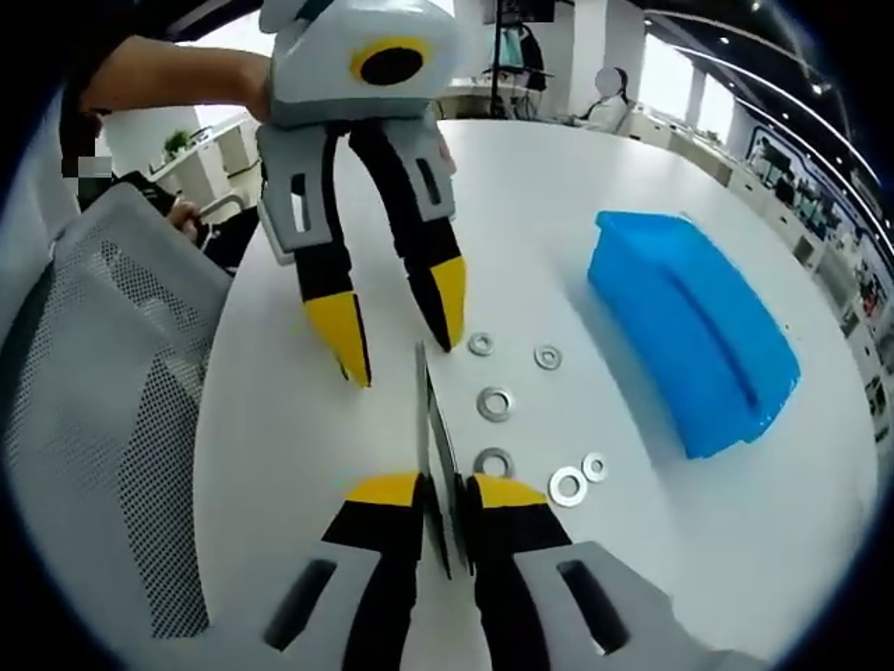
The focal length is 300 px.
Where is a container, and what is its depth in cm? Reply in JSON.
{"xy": [699, 364], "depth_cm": 11.2}
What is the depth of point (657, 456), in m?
0.123
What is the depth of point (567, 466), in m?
0.125
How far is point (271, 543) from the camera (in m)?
0.096
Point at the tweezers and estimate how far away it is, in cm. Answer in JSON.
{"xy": [430, 421], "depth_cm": 14.0}
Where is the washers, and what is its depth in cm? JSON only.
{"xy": [496, 403], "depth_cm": 14.6}
